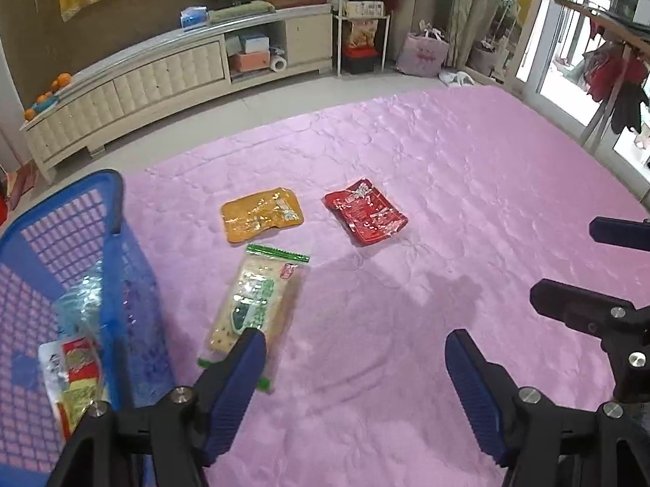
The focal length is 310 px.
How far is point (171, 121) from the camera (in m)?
1.242
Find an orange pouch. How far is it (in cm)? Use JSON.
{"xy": [261, 214], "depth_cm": 33.3}
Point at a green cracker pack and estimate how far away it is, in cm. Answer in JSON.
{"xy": [254, 299], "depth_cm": 26.1}
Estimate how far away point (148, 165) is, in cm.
105.4
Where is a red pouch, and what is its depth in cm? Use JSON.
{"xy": [366, 218], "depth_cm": 33.2}
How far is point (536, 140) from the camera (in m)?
0.483
